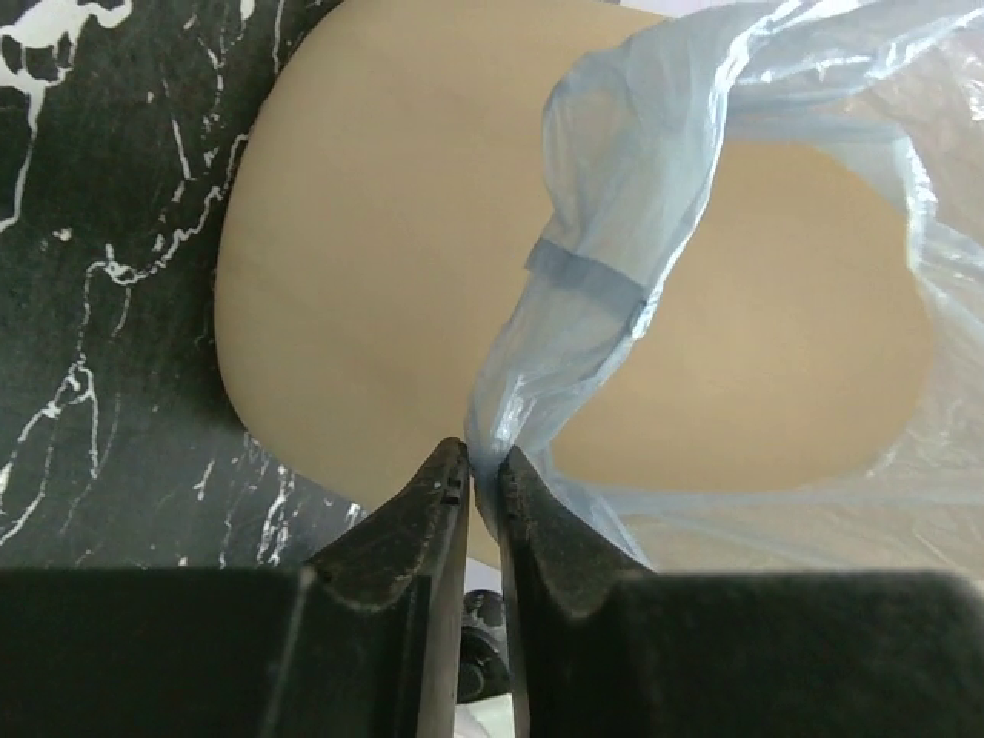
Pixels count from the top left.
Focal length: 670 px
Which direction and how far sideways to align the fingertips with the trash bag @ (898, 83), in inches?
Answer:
4.0 in to the right
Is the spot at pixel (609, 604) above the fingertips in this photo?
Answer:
no
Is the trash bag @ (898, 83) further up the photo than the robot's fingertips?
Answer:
yes
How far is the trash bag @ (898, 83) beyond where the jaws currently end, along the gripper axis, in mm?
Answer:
about 74 mm
